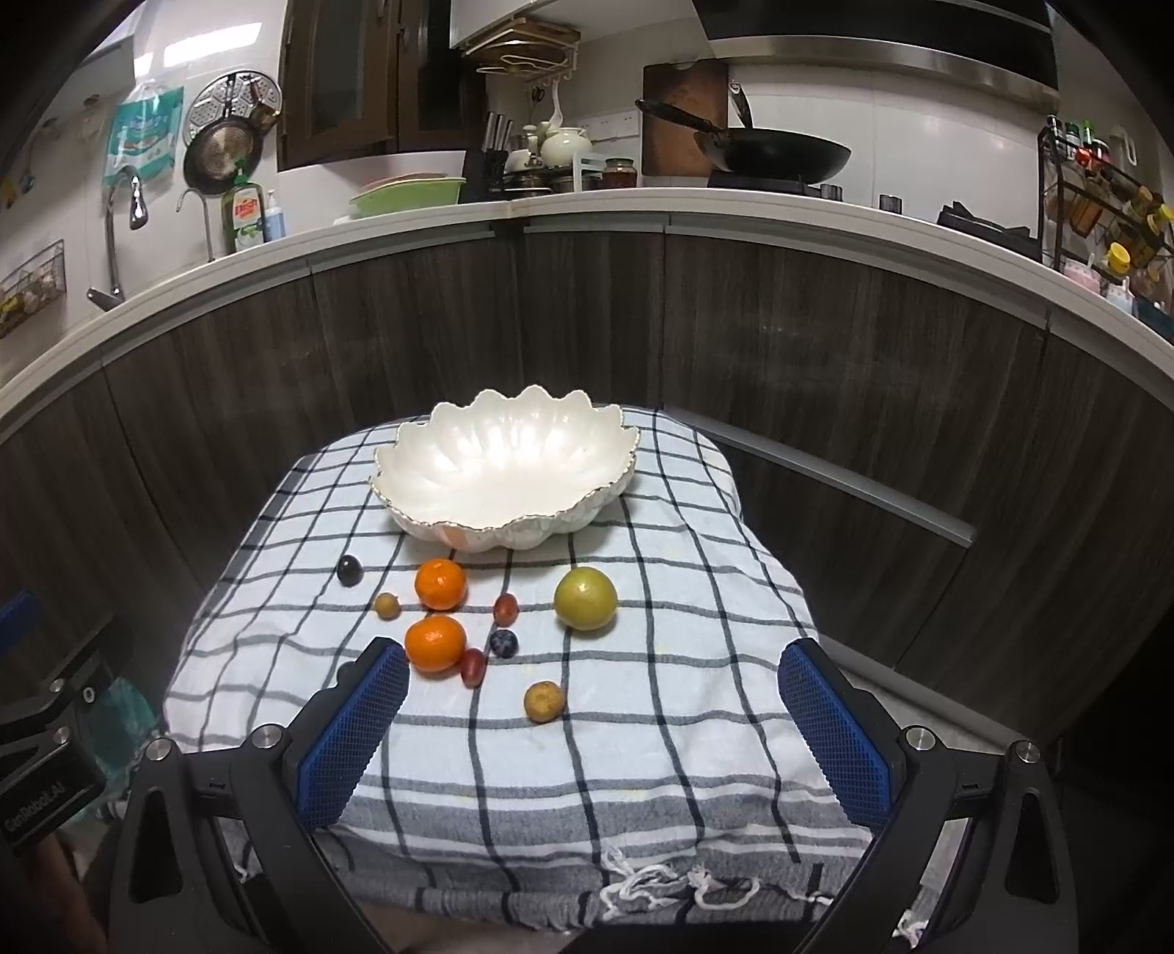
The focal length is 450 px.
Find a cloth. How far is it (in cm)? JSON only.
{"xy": [674, 756], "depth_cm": 24.2}
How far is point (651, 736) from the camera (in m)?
0.26
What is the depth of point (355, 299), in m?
0.65
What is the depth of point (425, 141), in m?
1.01
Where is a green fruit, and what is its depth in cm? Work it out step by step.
Pixel: (585, 597)
Opposite edges: (571, 627), (600, 571)
Size in the image = √((600 − 571)² + (627 − 571)²) = 63 px
True size ≈ 4.6 cm
Distance = focal length × true size / size in the image = 450 × 4.6 / 63 = 32.9 cm
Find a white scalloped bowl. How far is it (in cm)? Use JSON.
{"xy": [495, 472], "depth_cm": 52.6}
